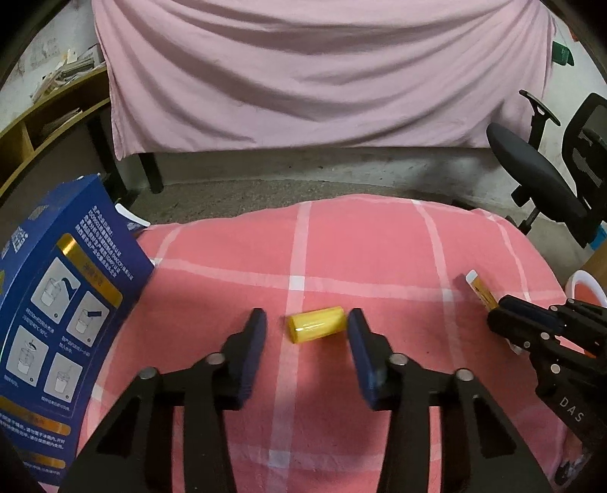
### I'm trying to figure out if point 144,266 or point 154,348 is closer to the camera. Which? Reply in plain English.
Of point 144,266 and point 154,348, the one in front from the camera's view is point 154,348.

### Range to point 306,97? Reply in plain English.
The distance between the lens and point 306,97 is 652 millimetres.

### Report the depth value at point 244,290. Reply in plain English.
Point 244,290 has a depth from the camera of 130 millimetres.

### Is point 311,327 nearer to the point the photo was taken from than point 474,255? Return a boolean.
true

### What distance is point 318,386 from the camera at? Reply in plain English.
From the viewpoint of this photo, point 318,386 is 97 millimetres away.

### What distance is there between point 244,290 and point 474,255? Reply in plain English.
Point 244,290 and point 474,255 are 178 millimetres apart.

